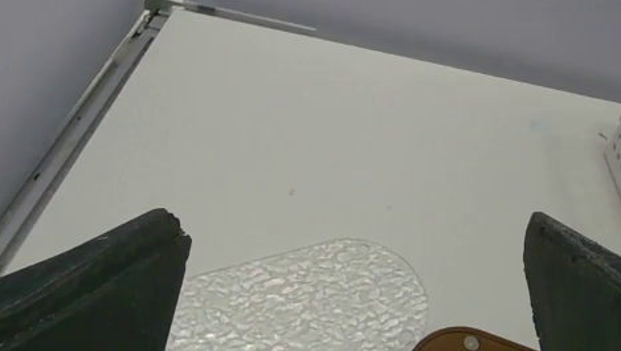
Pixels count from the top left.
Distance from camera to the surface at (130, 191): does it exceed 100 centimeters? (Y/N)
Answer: N
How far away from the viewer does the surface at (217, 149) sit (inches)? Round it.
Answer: Close to 22 inches.
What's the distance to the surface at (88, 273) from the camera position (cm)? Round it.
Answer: Roughly 11 centimeters from the viewpoint.
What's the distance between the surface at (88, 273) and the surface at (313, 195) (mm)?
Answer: My estimate is 431 millimeters.
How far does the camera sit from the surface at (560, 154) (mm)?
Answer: Somewhere near 604 millimeters.
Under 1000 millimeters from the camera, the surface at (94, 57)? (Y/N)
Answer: Y
